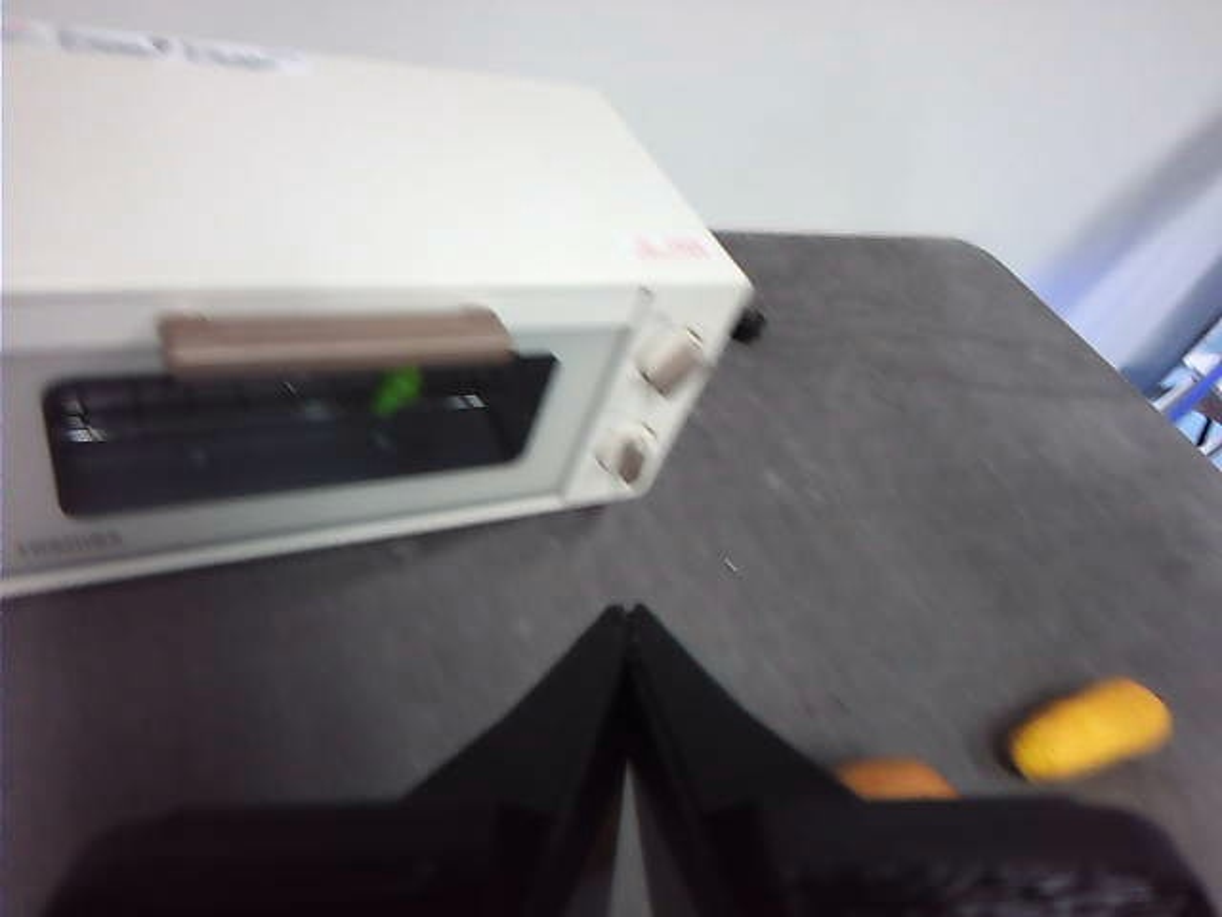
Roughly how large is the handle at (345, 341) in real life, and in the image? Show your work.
Actual size ≈ 13.2 cm
Edge pixels: (163, 347), (509, 336)
Size in the image = √((509 − 163)² + (347 − 336)²) = 346 px
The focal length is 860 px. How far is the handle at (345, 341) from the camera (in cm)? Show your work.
Depth = focal length × actual size / size in the image = 860 × 13.2 / 346 = 32.8 cm
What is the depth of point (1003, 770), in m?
0.54
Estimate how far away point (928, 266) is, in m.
1.03
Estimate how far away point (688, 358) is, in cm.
47.0
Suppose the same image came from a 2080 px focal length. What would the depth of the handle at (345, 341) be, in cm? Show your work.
Depth = focal length × actual size / size in the image = 2080 × 13.2 / 346 = 79.4 cm
